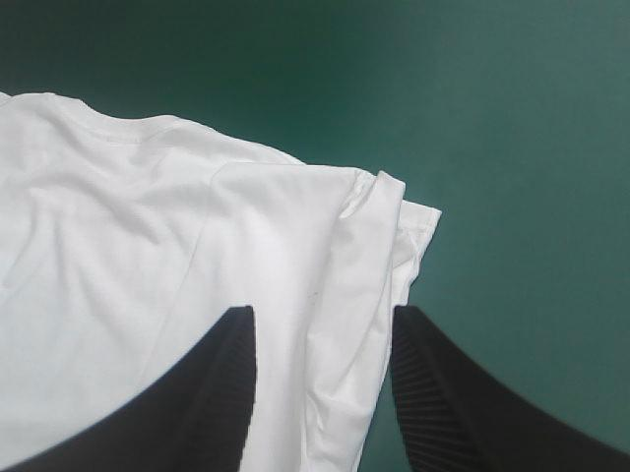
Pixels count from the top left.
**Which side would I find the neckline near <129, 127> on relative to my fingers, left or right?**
left

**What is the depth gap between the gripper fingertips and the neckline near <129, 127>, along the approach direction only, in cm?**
about 37.4 cm

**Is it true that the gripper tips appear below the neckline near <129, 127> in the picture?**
yes

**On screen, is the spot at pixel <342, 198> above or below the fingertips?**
above

